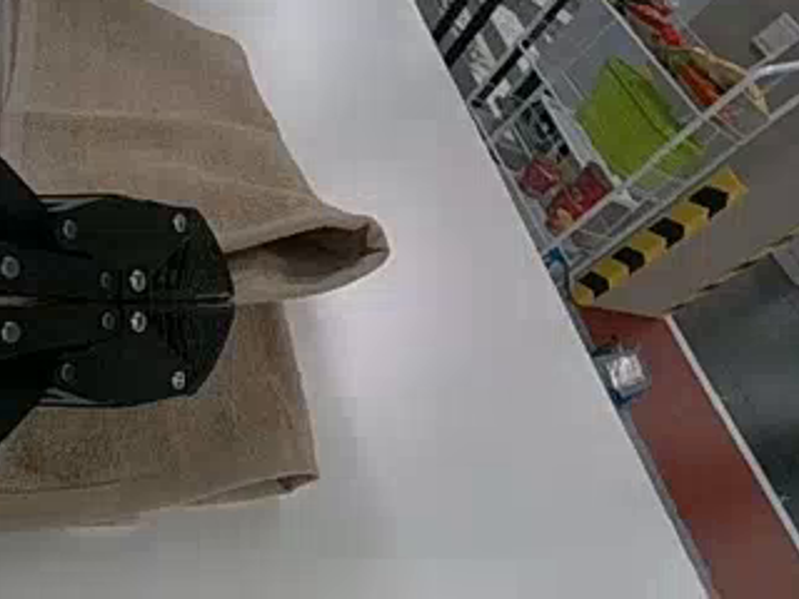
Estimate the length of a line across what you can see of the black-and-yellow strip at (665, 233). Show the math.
Physical size ≈ 80.2 cm
Opposite edges: (576, 301), (737, 180)
Size in the image = sqrt((737 - 576)^2 + (301 - 180)^2) = 201 px
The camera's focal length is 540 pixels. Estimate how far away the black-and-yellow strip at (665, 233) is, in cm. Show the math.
Depth = focal length * physical size / size in the image = 540 * 80.2 / 201 = 215.5 cm
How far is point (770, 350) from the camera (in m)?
3.715
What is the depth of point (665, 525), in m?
0.493
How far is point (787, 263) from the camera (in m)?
5.837
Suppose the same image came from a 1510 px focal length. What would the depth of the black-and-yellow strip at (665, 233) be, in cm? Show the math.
Depth = focal length * physical size / size in the image = 1510 * 80.2 / 201 = 602.5 cm
